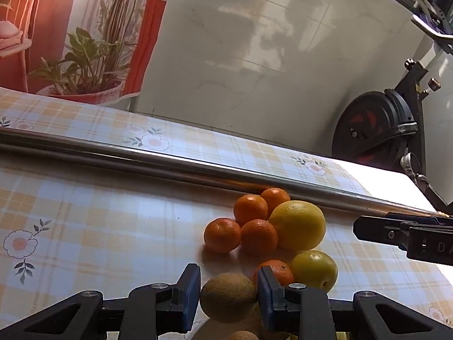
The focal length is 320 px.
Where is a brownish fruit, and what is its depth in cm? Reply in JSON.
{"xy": [229, 297], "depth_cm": 13.6}
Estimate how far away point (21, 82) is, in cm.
71.3
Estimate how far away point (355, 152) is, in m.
1.352
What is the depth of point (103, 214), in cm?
29.0
